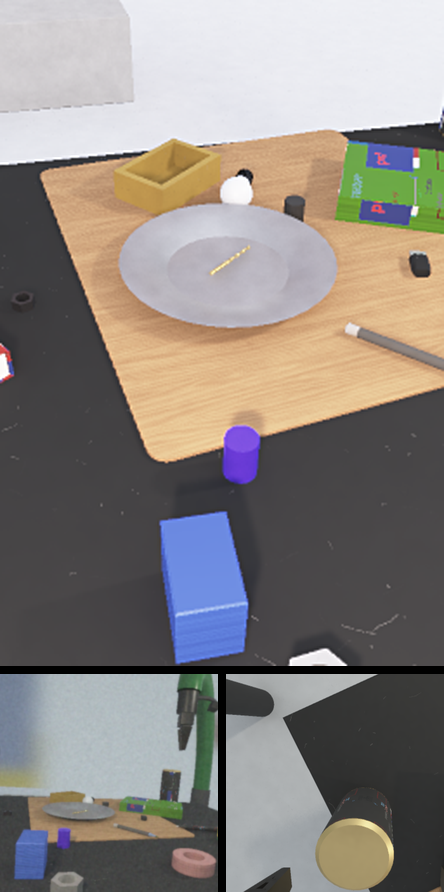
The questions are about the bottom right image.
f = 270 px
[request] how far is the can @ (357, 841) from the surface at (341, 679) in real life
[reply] around 0.813 meters
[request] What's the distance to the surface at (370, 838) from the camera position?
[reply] around 0.216 meters
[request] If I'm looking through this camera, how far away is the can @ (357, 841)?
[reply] around 0.219 meters
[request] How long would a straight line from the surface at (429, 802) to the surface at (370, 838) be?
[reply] around 0.140 meters
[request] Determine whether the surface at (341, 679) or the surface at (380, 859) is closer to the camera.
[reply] the surface at (380, 859)
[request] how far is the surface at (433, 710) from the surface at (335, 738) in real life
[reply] around 0.119 meters
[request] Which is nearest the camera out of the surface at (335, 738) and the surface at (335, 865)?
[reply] the surface at (335, 865)
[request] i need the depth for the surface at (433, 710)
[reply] around 0.300 meters
